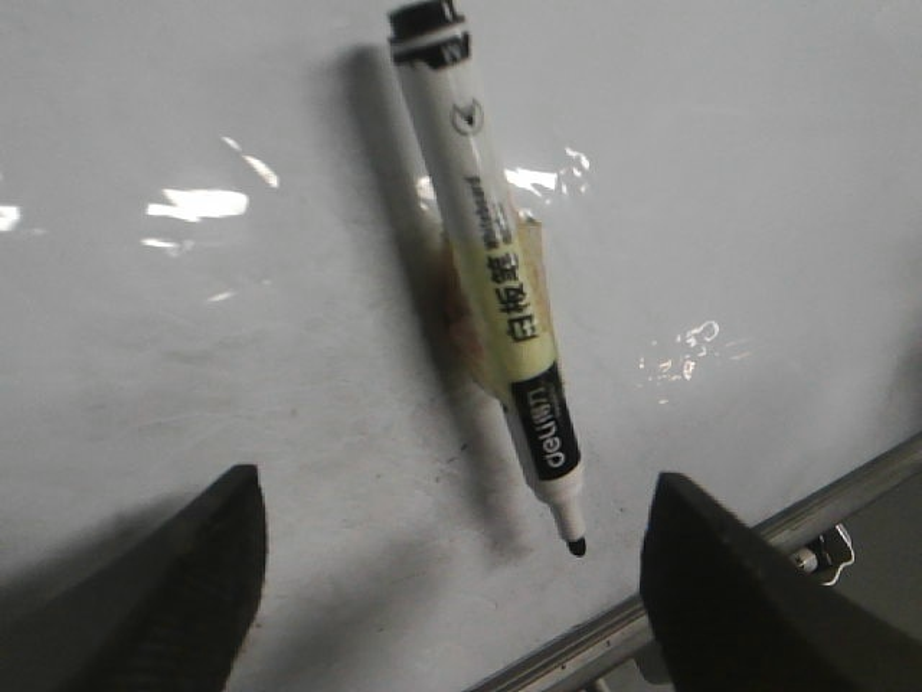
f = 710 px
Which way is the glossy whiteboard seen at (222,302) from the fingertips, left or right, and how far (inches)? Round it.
left 2
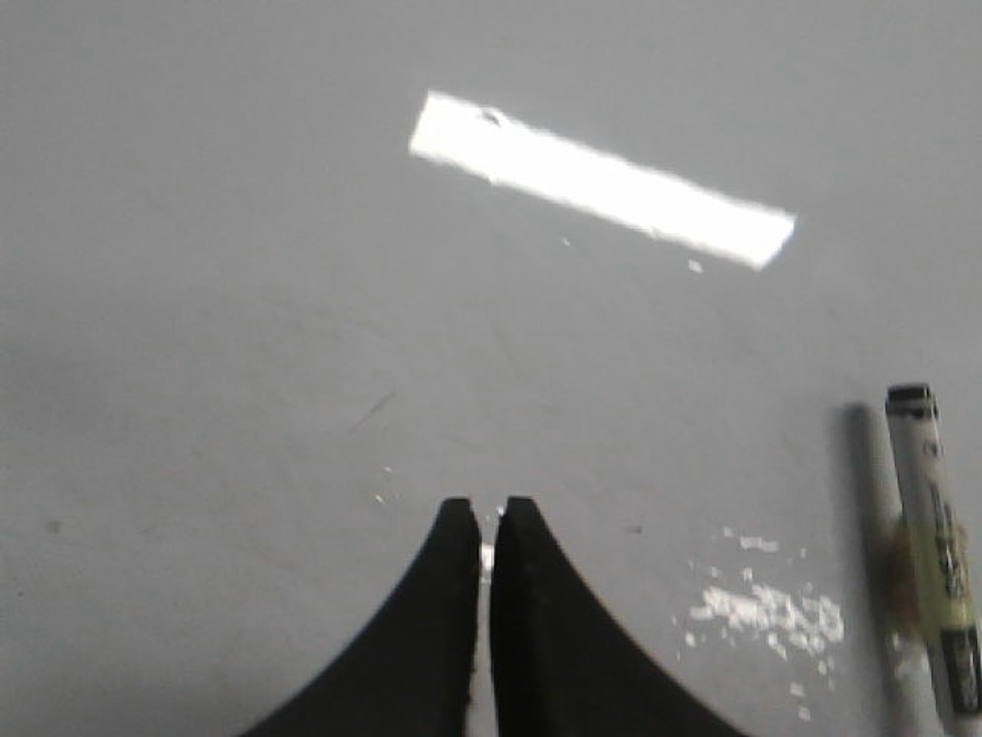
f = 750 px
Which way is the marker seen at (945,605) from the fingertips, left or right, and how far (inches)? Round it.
right 5
